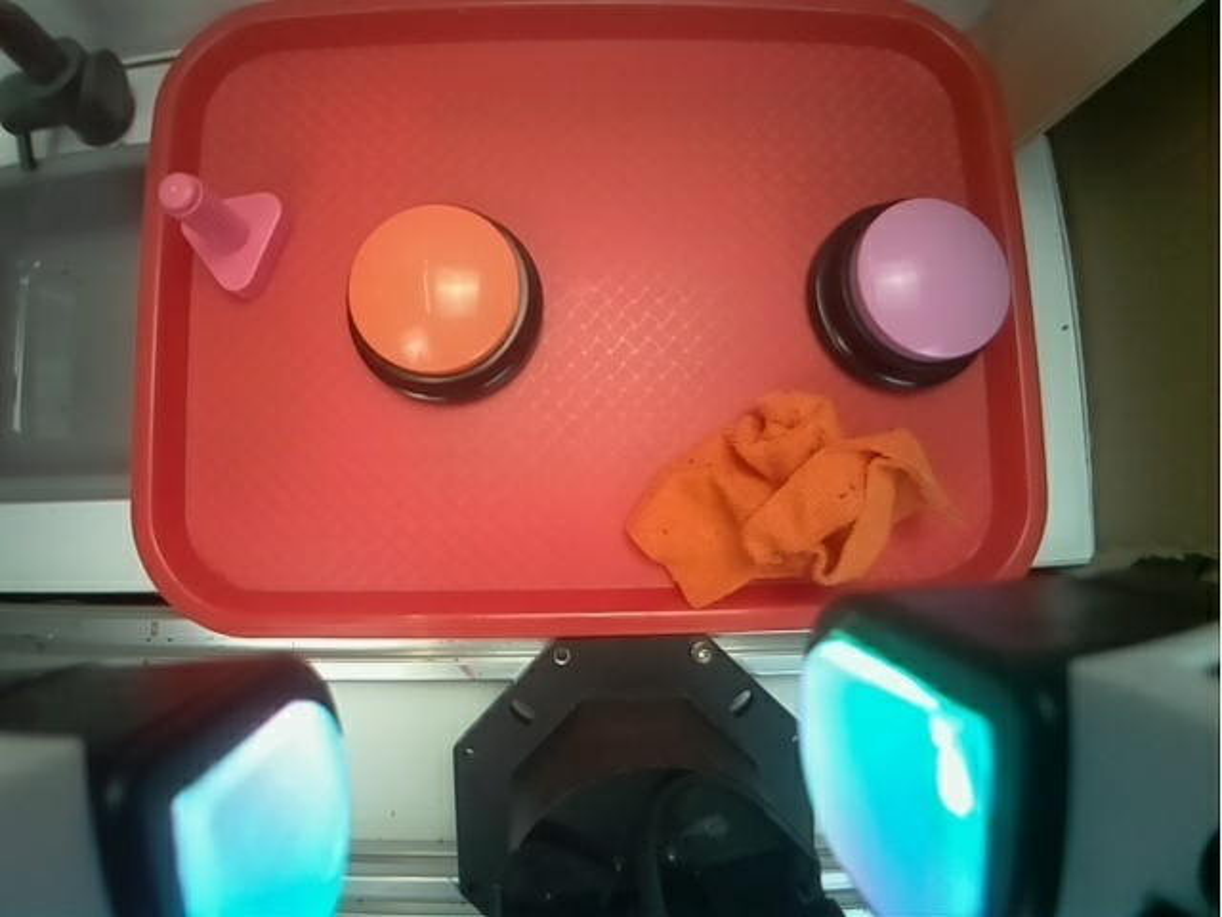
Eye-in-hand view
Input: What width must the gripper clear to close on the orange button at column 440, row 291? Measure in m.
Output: 0.080 m.
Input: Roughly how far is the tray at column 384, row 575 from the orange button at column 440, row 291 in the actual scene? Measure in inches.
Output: 4.9 in.
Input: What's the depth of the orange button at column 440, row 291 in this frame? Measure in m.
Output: 0.257 m.
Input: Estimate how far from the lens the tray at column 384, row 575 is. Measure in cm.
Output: 27.6 cm.
